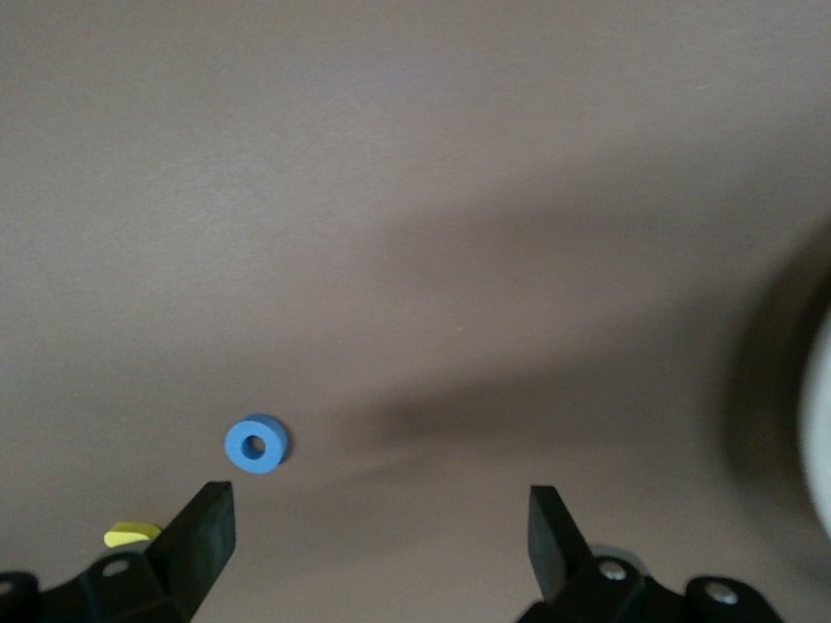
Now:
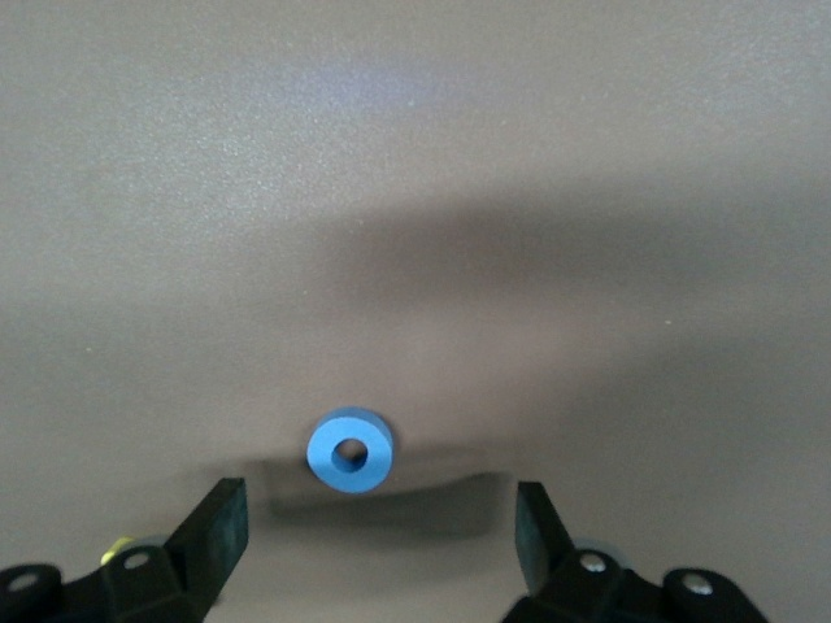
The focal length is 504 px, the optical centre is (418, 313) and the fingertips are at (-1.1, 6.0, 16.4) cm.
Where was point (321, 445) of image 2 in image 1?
[232, 442]
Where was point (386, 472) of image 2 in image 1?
[281, 457]
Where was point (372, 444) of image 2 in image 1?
[266, 438]
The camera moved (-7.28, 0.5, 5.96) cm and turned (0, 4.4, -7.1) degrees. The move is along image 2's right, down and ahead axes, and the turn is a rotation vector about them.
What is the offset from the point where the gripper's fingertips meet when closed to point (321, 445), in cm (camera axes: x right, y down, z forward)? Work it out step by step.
In image 1: (232, 442)
Lens distortion: small
With the camera's turn undone = (232, 442) rotated by (0, -4.4, 7.1) degrees = (171, 419)
Parallax in x = 171 - 321 = -150 px
Pixels from centre = 171 - 418 = -247 px
Depth = (focal length × move right - pixels from centre × move ahead) / parallax = (504 × (-7.28) - (-247) × 5.96) / (-150) = (-3669.12 - (-1472.12)) / (-150) = -2197 / (-150) = 14.6 cm
Right of the camera = (x - centre x) × depth / focal length = (321 - 418) × 14.6 / 504 = -2.8 cm
Down from the camera = (y - centre y) × depth / focal length = (445 - 313) × 14.6 / 504 = 3.8 cm
From the fingertips = (right, down, depth) - fingertips = (-2.8, 3.8, 14.6) - (-1.1, 6.0, 16.4) = (-1.7, -2.2, -1.8) cm
Between the fingers? no
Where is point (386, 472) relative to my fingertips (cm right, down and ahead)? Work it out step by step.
In image 1: (281, 457)
Lens distortion: small
With the camera's turn undone = (281, 457) rotated by (0, -4.4, 7.1) degrees = (221, 440)
Parallax in x = 221 - 386 = -165 px
Pixels from centre = 221 - 418 = -197 px
Depth = (focal length × move right - pixels from centre × move ahead) / parallax = (504 × (-7.28) - (-197) × 5.96) / (-165) = (-3669.12 - (-1174.12)) / (-165) = -2495 / (-165) = 15.1 cm
Right of the camera = (x - centre x) × depth / focal length = (386 - 418) × 15.1 / 504 = -1.0 cm
Down from the camera = (y - centre y) × depth / focal length = (472 - 313) × 15.1 / 504 = 4.8 cm
From the fingertips = (right, down, depth) - fingertips = (-1.0, 4.8, 15.1) - (-1.1, 6.0, 16.4) = (0.1, -1.2, -1.3) cm
Between the fingers? maybe
